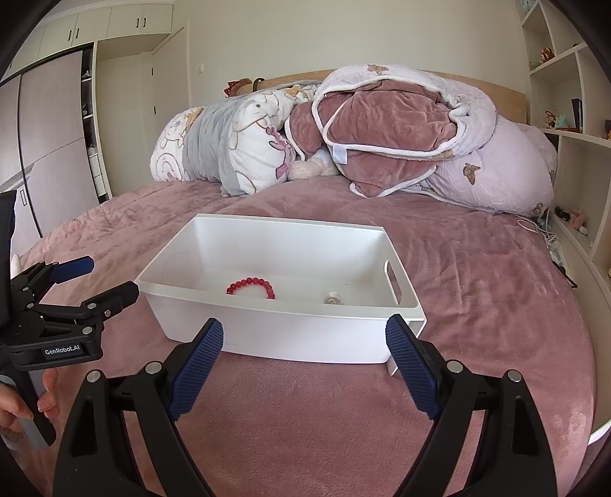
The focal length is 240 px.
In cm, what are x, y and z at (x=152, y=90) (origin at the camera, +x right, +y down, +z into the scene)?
(-184.6, -197.2, 185.7)

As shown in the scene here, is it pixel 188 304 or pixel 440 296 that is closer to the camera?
pixel 188 304

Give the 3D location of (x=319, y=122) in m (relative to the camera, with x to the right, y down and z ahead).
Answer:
(0.047, -0.434, 0.691)

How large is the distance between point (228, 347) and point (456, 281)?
1.217 feet

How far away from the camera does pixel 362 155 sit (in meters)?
0.649

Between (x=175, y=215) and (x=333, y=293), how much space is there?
0.567 meters

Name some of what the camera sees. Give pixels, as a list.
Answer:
- wardrobe (50, 126)

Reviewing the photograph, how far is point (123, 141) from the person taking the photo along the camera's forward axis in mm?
1840

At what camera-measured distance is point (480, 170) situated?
515 mm

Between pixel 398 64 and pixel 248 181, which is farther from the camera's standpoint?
pixel 398 64

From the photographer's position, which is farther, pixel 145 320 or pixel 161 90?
pixel 161 90

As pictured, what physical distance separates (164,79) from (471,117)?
2.826 metres

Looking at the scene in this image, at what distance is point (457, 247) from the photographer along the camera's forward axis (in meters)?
0.425

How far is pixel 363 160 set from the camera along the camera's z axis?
65.5 centimetres

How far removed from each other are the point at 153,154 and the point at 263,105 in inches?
31.23

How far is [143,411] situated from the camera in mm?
46

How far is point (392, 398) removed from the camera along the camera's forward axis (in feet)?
0.650

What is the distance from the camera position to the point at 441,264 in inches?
15.44
